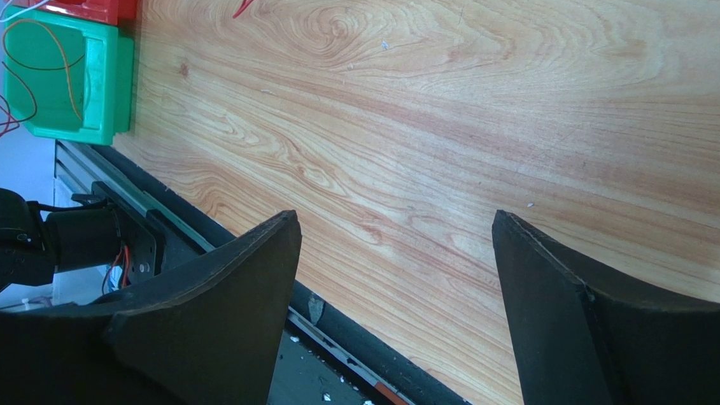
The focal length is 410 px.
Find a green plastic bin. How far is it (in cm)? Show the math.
Pixel: (94, 44)
Edges: (59, 139), (76, 18)
Apparent size = sqrt((76 - 59)^2 + (139 - 18)^2) = 122 px
Physical size: about 12.1 cm
Depth = focal length * physical size / apparent size = 410 * 12.1 / 122 = 40.7 cm
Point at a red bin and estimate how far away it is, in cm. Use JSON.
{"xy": [100, 1], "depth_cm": 39.2}
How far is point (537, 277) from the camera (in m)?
0.099
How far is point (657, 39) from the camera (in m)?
0.144
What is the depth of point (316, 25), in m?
0.256
